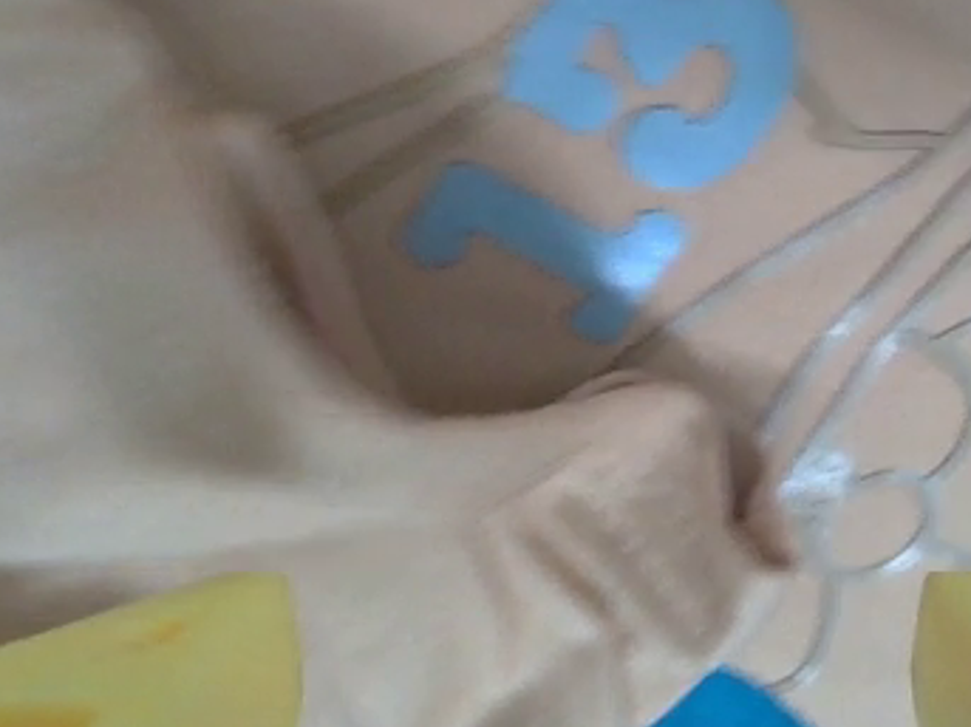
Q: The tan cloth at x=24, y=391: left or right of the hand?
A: I'd say left.
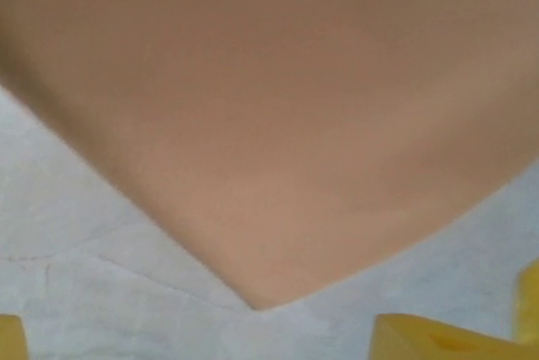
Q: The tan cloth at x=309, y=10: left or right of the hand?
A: I'd say right.
